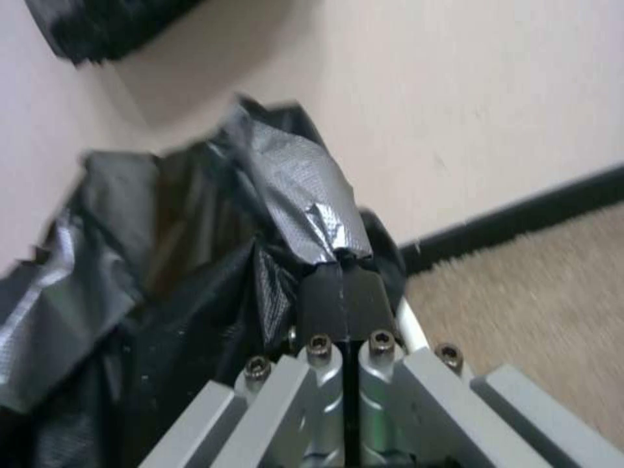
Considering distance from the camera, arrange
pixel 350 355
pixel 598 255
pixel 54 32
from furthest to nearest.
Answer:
pixel 598 255, pixel 54 32, pixel 350 355

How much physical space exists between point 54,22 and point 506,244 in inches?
25.26

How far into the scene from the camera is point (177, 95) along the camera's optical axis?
42.8 centimetres

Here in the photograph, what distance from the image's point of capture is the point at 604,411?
0.34 meters

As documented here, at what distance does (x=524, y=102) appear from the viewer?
43.3 centimetres

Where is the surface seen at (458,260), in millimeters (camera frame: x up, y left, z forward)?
(-31, -250, 539)

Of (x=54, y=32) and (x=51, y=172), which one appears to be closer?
(x=54, y=32)

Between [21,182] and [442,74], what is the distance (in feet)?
2.05

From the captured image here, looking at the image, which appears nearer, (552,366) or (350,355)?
(350,355)

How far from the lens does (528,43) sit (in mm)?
401

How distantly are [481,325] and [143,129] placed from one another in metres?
0.53

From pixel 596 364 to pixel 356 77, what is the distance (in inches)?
15.40

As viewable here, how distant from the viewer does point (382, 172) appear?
1.580 ft

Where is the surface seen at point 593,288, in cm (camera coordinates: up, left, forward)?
(-5.3, -38.2, 42.4)

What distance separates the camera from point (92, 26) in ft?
1.04

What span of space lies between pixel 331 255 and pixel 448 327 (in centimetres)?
41.0

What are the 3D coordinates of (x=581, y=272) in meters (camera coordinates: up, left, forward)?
(-0.039, -0.383, 0.446)

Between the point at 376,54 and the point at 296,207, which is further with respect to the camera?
the point at 376,54

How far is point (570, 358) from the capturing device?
38.4 centimetres

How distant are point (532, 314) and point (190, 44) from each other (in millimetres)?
533

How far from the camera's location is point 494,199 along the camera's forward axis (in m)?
0.50

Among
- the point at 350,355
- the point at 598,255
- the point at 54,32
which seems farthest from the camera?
the point at 598,255

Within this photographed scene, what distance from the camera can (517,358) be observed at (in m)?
0.41
